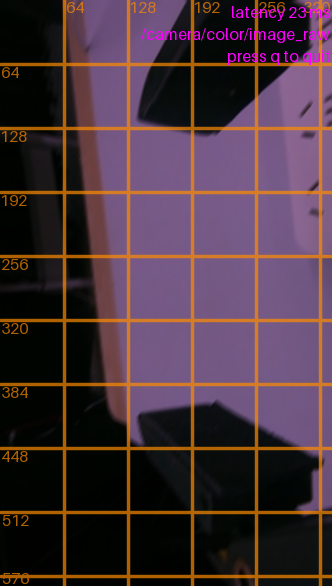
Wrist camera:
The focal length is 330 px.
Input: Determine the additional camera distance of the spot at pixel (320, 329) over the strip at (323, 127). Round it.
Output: Approx. 0.04 metres.
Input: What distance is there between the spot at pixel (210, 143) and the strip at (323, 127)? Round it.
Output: Approx. 0.13 metres.
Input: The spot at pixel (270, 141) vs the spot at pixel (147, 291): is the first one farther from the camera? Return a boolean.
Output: False
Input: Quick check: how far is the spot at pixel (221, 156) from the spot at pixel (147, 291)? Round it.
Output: Approx. 0.17 metres.
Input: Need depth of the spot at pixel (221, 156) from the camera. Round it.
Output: Approx. 0.27 metres.
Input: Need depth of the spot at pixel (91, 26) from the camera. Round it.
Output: Approx. 0.44 metres.
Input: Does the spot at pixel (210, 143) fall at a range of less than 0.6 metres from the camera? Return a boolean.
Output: True
